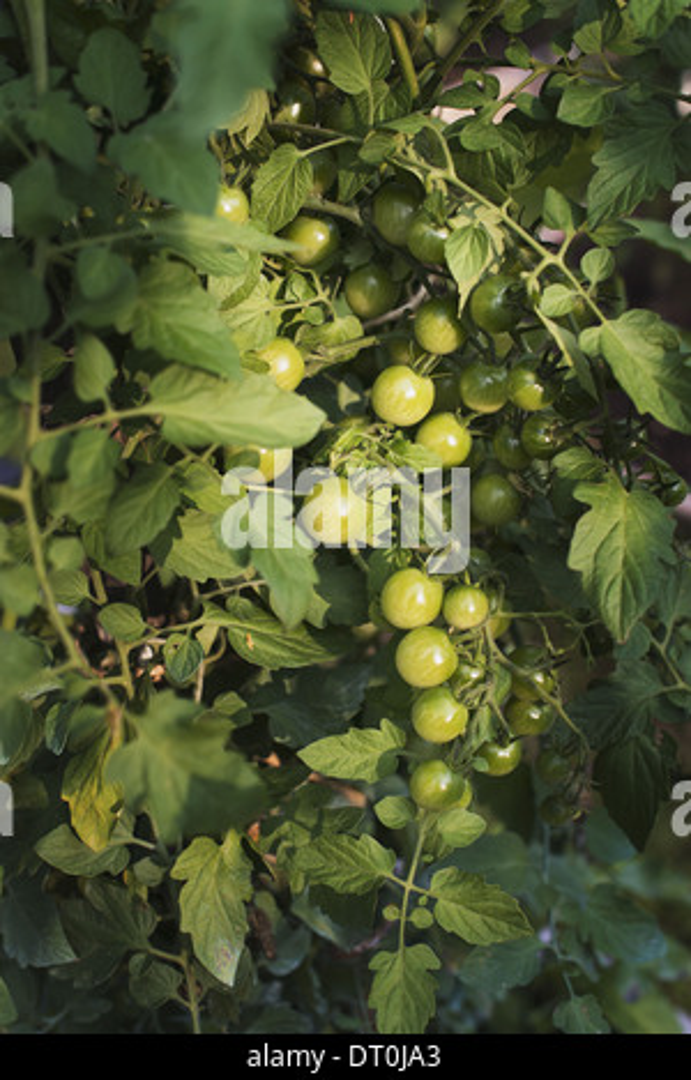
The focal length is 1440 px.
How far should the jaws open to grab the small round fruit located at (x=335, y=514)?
0.026 meters
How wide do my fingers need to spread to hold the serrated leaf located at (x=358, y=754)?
0.022 meters
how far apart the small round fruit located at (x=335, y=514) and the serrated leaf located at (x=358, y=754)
0.100 meters
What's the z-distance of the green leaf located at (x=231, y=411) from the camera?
0.480 meters
